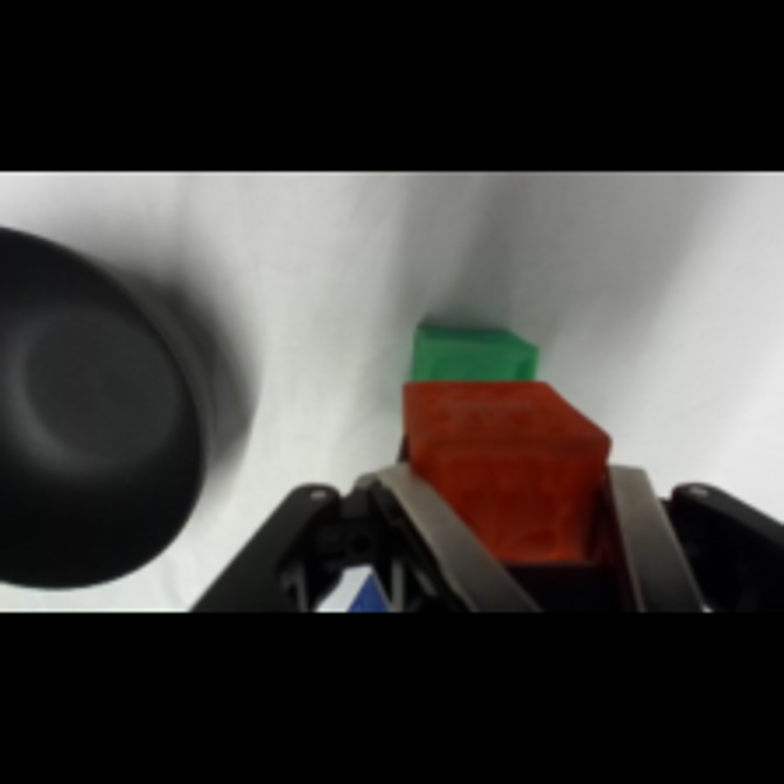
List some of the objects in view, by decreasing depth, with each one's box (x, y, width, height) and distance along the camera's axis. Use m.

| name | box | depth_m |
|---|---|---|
| black bowl | [0, 231, 206, 357] | 0.261 |
| green block | [413, 329, 126, 53] | 0.198 |

